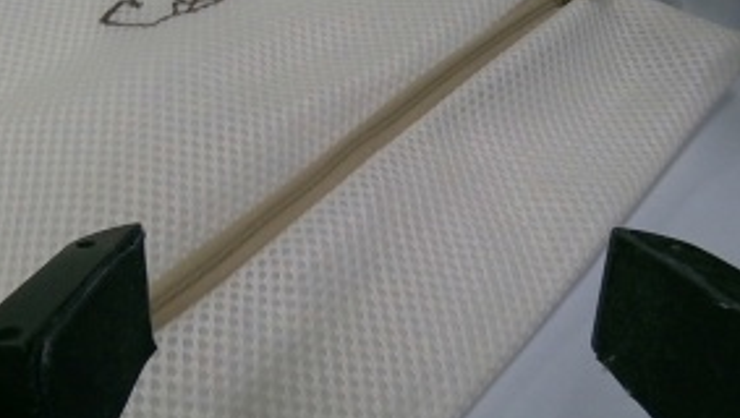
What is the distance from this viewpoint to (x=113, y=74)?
7.77 inches

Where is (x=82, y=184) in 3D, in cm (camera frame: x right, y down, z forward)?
(-9.1, -0.8, 17.2)

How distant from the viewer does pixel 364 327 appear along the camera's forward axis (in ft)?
0.55

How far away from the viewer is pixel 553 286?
0.618 feet

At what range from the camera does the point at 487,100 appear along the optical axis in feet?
0.74

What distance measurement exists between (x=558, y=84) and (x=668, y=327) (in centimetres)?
16.9

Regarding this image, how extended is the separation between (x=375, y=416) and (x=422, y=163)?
0.09 m

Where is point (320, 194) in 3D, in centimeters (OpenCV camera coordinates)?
(-1.7, -0.5, 18.5)

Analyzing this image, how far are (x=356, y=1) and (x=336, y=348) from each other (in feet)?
0.49

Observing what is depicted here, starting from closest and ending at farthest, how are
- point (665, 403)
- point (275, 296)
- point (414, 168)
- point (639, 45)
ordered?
point (665, 403) < point (275, 296) < point (414, 168) < point (639, 45)

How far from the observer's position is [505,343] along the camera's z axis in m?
0.17

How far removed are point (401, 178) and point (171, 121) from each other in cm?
8.1

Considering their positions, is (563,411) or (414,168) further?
(414,168)

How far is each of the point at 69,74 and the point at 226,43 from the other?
2.28 inches

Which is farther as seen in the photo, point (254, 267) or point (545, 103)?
point (545, 103)

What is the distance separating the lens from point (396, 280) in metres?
0.18

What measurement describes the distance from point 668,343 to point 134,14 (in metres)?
0.21

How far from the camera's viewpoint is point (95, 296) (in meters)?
0.08

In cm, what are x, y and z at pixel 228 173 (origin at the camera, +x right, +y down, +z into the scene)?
(-4.7, -1.2, 18.4)

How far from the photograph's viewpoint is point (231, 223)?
0.17 meters

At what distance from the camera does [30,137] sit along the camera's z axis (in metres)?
0.18

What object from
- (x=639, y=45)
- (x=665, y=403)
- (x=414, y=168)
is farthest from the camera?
(x=639, y=45)
